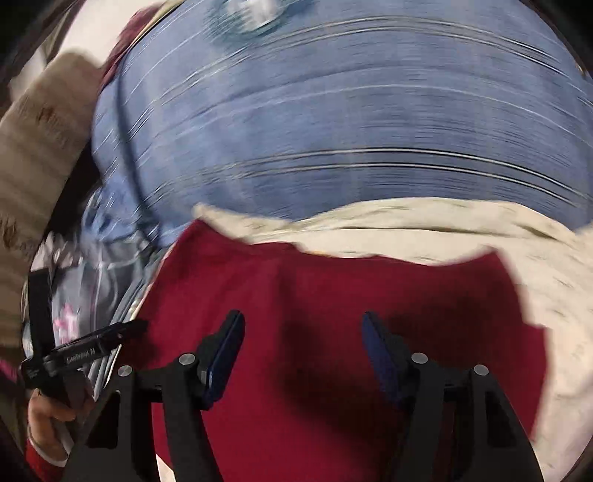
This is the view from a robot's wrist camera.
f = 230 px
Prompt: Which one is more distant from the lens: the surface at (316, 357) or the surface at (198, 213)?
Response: The surface at (198, 213) is deeper.

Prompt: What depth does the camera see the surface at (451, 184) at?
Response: That's 7.6 in.

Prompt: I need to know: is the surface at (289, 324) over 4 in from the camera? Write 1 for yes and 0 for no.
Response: 1

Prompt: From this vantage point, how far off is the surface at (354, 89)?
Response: 7.1 in, roughly.

